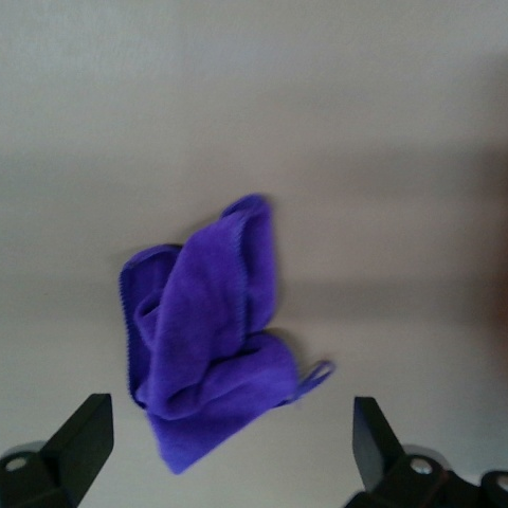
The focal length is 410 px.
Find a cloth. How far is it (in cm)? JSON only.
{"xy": [209, 370], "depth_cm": 27.3}
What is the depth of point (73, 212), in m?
0.285
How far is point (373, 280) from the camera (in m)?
0.291
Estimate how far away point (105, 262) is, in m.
0.298
